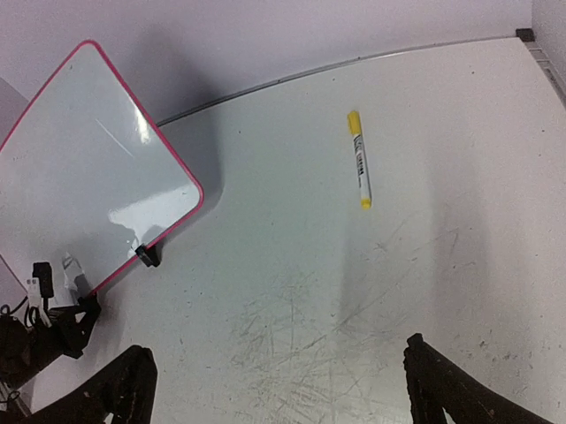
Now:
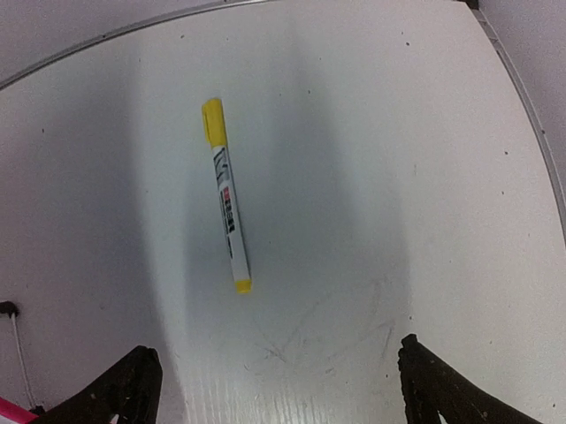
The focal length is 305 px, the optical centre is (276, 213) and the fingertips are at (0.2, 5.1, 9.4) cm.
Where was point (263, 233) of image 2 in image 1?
[379, 176]
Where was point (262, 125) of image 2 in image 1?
[382, 123]
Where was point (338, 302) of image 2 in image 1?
[422, 216]
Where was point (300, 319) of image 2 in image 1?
[398, 225]
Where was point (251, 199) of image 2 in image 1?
[374, 160]
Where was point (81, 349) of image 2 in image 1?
[250, 250]
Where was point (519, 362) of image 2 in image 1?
out of view
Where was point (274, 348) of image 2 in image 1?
[380, 242]
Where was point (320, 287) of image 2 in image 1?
[412, 207]
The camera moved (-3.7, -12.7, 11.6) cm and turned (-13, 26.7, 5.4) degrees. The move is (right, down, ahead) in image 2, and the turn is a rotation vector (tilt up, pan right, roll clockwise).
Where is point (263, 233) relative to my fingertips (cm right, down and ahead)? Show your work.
Match in image 1: (379, 176)
Lens distortion: small
Without the rotation = (379, 176) rotated by (13, -26.7, -5.4) degrees = (227, 102)
Shift in y = 102 − 233 = -131 px
Pixels from centre = 102 − 213 = -111 px
Depth = (focal length × move down − pixels from centre × move ahead) ÷ shift = (305 × (-12.7) − (-111) × 11.6) ÷ (-131) = (-3873.5 − (-1287.6)) ÷ (-131) = -2585.9 ÷ (-131) = 19.7 cm
Right of the camera = (x − centre x) × depth ÷ focal length = (263 − 276) × 19.7 ÷ 305 = -0.8 cm
Down from the camera = (y − centre y) × depth ÷ focal length = (233 − 213) × 19.7 ÷ 305 = 1.3 cm
Offset = (right, down, depth) − fingertips = (-0.8, 1.3, 19.7) − (0.2, 5.1, 9.4) = (-1.0, -3.8, 10.3) cm
Between the fingers? no
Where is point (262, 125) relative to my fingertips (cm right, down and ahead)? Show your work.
Match in image 1: (382, 123)
Lens distortion: too large to triangulate
Depth by eye ≈ 21.6 cm
Right of the camera ≈ -1.0 cm
Down from the camera ≈ -6.4 cm
Offset = (right, down, depth) − fingertips = (-1.0, -6.4, 21.6) − (0.2, 5.1, 9.4) = (-1.2, -11.5, 12.2) cm
Between the fingers? no
